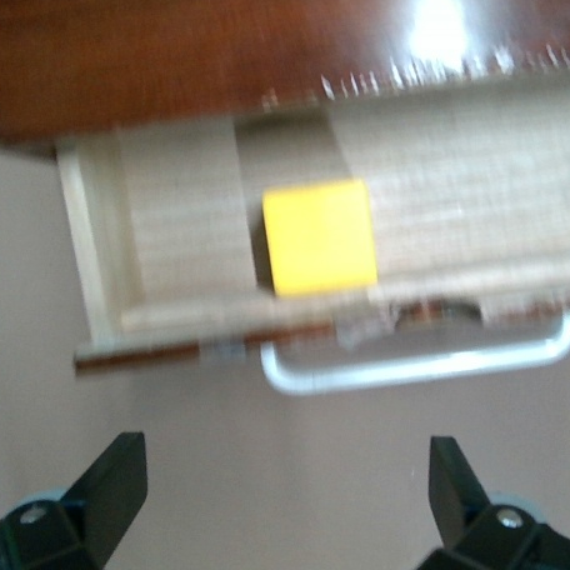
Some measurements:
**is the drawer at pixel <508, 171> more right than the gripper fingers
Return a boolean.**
true

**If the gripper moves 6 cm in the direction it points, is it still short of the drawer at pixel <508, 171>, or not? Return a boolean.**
true

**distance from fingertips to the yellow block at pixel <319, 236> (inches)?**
3.9 in

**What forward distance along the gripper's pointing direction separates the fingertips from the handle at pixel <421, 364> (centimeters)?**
9.3 cm

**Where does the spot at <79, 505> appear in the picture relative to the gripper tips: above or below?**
below

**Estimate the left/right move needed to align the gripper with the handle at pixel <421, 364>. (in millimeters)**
63 mm right

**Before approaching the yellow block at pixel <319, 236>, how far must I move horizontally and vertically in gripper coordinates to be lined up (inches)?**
0.4 in right and 2.7 in up

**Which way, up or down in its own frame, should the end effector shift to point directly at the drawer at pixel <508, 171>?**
up

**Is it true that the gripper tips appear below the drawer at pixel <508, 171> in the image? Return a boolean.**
true

